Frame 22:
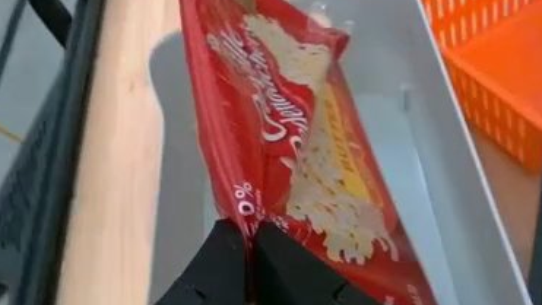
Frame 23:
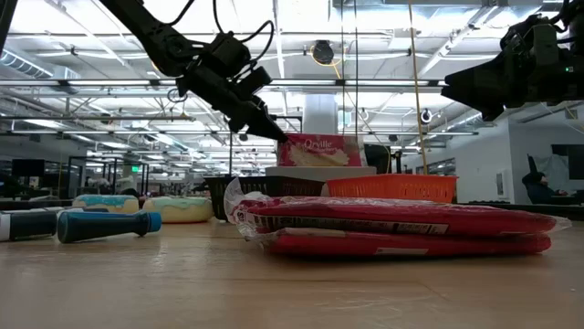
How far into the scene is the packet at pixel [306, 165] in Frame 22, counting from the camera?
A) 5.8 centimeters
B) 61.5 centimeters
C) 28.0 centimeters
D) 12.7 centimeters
D)
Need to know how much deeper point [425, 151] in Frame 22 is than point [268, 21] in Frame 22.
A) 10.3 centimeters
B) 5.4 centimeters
A)
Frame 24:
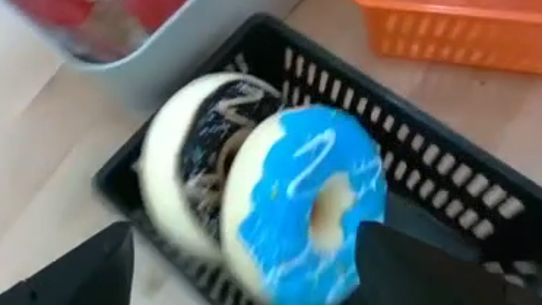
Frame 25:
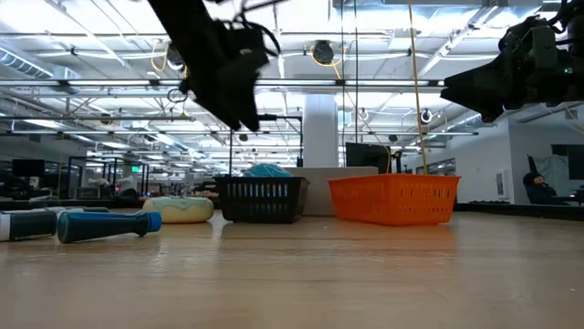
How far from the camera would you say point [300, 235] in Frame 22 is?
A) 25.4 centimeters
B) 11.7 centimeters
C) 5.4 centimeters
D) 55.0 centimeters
B)
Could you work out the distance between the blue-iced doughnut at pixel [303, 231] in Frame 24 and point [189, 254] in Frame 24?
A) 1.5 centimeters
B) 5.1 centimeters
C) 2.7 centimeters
B)
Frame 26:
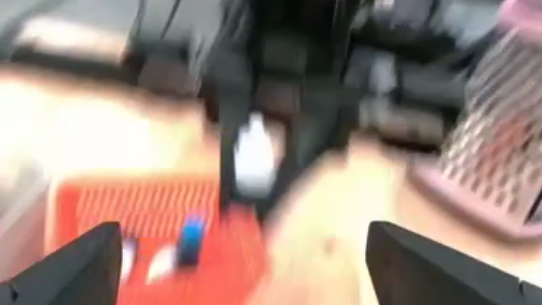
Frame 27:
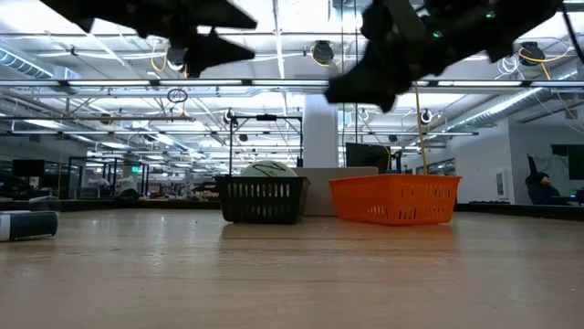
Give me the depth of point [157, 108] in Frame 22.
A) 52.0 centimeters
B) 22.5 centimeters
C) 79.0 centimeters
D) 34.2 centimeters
D)
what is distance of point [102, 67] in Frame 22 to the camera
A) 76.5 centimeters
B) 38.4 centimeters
B)
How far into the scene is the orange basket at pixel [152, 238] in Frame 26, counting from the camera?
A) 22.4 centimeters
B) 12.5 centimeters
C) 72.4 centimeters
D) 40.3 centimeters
D)
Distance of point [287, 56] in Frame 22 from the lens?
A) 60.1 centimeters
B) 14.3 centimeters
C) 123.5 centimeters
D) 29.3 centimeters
B)
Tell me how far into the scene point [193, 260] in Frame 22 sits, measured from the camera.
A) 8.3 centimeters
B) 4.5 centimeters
A)
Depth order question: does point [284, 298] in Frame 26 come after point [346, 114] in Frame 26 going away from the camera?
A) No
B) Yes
B)
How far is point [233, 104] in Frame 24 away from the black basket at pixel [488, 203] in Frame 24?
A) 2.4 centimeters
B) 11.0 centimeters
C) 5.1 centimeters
B)
